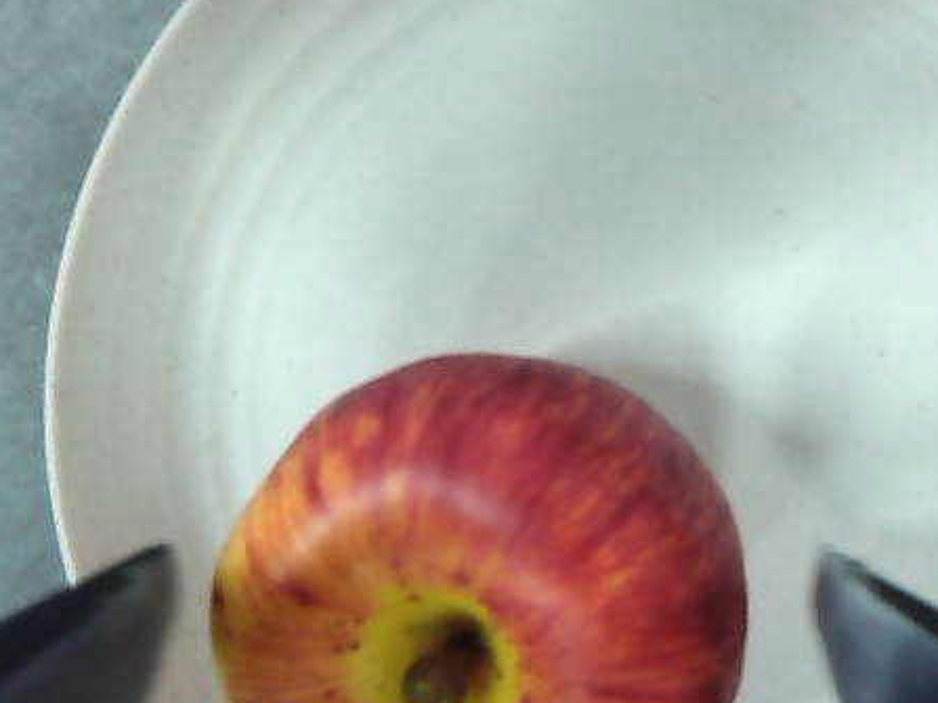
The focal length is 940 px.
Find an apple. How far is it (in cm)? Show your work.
Position in the image: (481, 578)
Edge pixels: (215, 642), (743, 587)
Size in the image = sqrt((743 - 215)**2 + (642 - 587)**2) = 531 px
True size ~ 6.5 cm
Distance = focal length * true size / size in the image = 940 * 6.5 / 531 = 11.5 cm
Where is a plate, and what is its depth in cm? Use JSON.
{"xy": [798, 160], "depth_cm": 16.4}
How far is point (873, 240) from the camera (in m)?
0.16
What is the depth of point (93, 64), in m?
0.20
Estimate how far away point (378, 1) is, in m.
0.17
